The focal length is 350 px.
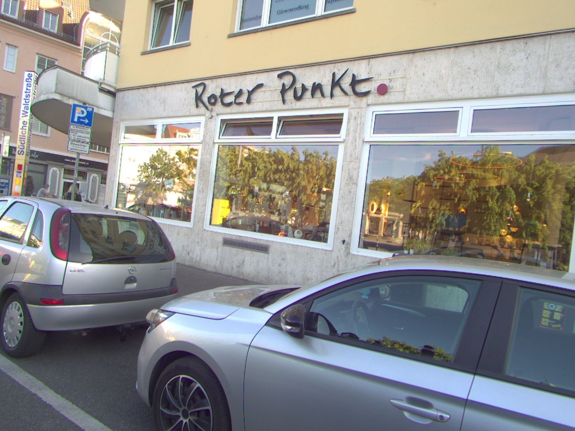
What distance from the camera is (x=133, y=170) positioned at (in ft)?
34.6

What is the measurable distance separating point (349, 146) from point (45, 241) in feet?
16.2

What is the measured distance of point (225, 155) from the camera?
857cm

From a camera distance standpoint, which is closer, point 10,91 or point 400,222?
point 400,222

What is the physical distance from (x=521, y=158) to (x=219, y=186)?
20.3ft

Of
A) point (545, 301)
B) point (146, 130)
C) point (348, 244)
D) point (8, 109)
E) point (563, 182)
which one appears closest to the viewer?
point (545, 301)

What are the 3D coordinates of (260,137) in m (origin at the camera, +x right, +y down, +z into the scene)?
(-0.57, -1.60, 7.66)

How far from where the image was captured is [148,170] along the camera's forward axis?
11089 mm

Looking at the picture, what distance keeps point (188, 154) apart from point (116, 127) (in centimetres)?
563

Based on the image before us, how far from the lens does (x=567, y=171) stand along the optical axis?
7.29 m

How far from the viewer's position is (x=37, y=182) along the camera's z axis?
23.8 metres

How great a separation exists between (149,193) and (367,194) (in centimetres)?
637

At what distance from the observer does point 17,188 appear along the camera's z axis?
15598 millimetres

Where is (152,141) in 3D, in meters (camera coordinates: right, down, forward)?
(-3.55, -1.88, 9.41)

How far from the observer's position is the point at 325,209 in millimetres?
24691

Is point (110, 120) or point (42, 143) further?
point (42, 143)

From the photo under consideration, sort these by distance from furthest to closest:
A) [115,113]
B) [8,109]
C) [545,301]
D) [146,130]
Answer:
1. [8,109]
2. [146,130]
3. [115,113]
4. [545,301]

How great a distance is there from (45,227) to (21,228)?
1.57ft

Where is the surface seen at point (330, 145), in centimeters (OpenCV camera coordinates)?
(82, -129, 679)

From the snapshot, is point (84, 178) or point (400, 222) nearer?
point (400, 222)

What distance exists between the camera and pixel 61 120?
11.7 metres

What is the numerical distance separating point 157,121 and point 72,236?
676 cm

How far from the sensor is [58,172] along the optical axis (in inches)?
956
